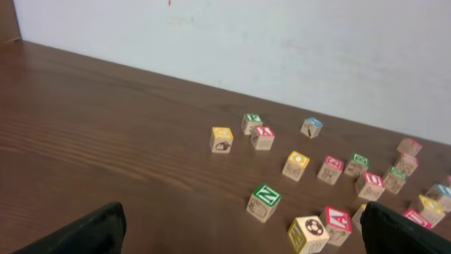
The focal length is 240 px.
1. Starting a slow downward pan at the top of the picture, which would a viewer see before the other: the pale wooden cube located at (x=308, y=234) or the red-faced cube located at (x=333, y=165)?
the red-faced cube
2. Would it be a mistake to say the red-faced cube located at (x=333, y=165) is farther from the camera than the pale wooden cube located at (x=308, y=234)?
no
